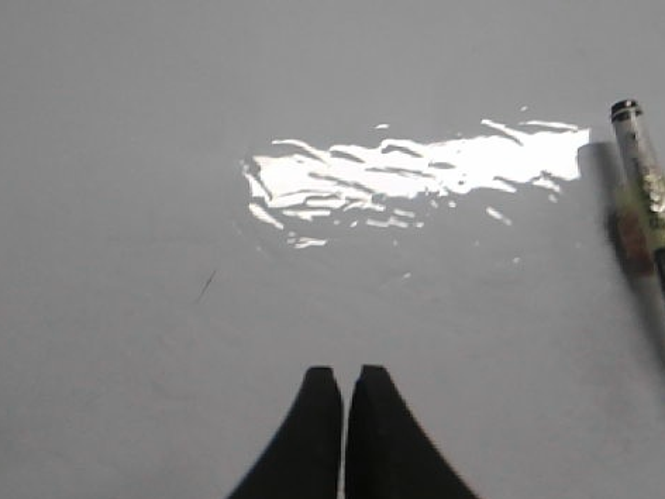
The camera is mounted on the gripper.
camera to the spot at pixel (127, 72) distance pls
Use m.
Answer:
0.327 m
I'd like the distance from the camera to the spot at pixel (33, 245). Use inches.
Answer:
11.5 in
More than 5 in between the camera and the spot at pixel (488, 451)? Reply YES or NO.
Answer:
YES
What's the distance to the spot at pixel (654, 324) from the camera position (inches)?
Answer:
12.2 in
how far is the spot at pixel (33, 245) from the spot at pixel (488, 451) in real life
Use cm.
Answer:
20.3 cm
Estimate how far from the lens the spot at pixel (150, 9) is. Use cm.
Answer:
34.1 cm
